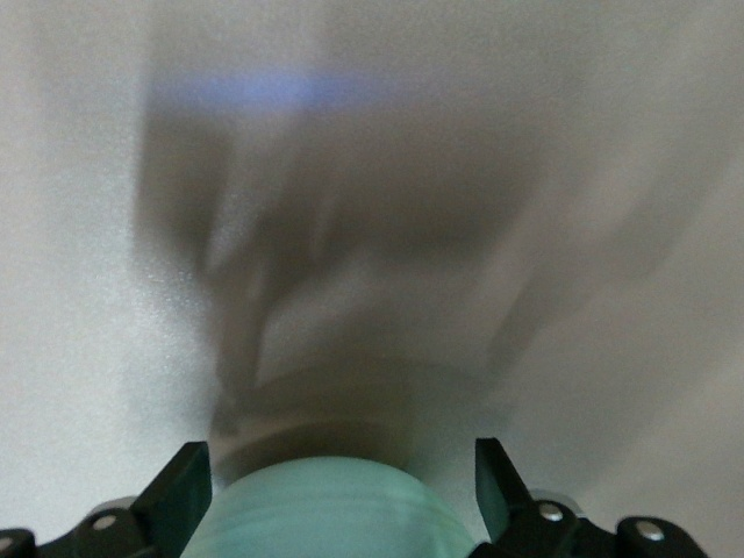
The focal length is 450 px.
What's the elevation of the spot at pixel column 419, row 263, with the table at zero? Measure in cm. 0.0
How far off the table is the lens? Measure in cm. 11.1
